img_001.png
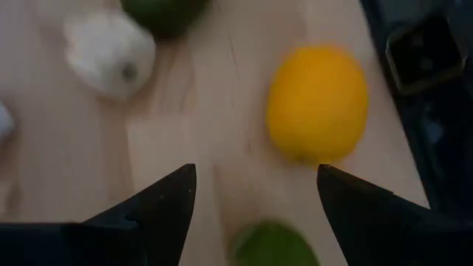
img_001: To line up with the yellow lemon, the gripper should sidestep right.
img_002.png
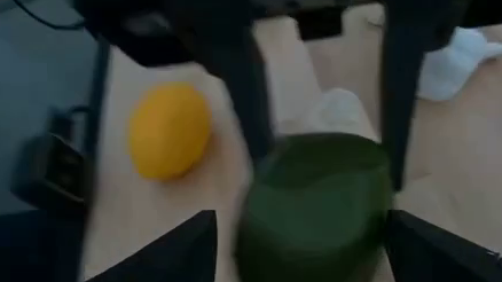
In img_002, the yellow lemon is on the left.
